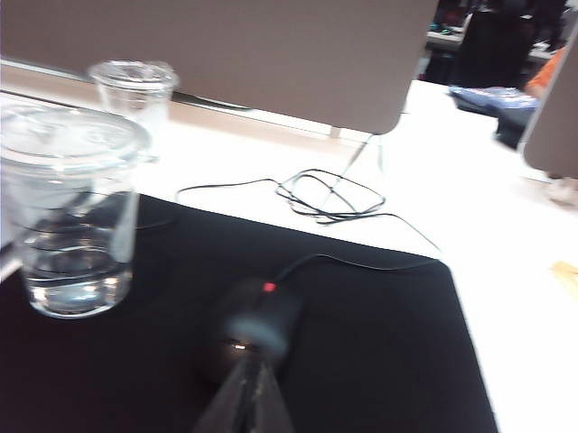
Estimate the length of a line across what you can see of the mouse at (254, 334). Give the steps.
Physical size ≈ 5.6 cm
Edges: (209, 321), (290, 346)
Apparent size = √((290 - 209)² + (346 - 321)²) = 85 px
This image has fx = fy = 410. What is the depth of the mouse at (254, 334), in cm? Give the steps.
Distance = focal length · physical size / apparent size = 410 · 5.6 / 85 = 27.0 cm
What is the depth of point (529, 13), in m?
2.79
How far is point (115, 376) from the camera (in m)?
0.25
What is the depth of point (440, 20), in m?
3.59
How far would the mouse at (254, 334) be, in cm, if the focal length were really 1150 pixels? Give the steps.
Distance = focal length · physical size / apparent size = 1150 · 5.6 / 85 = 75.8 cm
